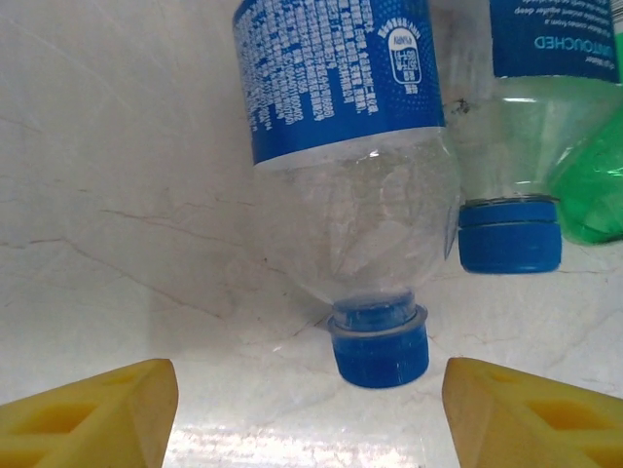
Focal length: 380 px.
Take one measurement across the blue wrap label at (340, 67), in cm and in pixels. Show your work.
Real span ≈ 5.0 cm
Edges: (242, 83), (433, 53)
Span in the image = √((433 - 242)² + (83 - 53)²) = 193 px
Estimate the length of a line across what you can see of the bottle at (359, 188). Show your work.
Real span ≈ 5.4 cm
Edges: (260, 200), (457, 177)
Span in the image = √((457 - 260)² + (200 - 177)²) = 198 px
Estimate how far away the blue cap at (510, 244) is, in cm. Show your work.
Real span ≈ 2.3 cm
Edges: (510, 200), (510, 273)
Span in the image = 273 - 200 = 73 px
Distance = focal length · real span / span in the image = 380 · 2.3 / 73 = 12.0 cm
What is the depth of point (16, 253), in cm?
12.4
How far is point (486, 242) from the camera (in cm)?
11.9
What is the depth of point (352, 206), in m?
0.10
